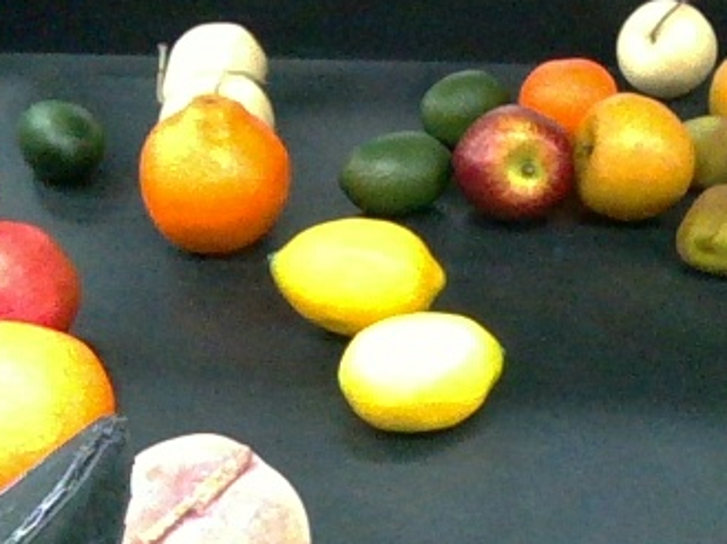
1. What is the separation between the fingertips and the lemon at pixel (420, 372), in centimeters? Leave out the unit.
33.9
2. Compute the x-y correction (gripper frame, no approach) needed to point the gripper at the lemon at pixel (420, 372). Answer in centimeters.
left: 1.4, then down: 20.0
